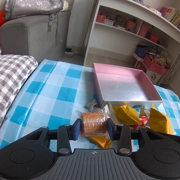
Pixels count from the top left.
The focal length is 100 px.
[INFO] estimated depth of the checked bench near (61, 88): 0.33 m.
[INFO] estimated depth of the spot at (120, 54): 1.29 m.
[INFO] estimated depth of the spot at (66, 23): 0.81 m.
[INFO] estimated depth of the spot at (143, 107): 0.31 m.
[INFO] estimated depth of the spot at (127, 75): 0.46 m.
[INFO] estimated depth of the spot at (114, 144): 0.23 m.
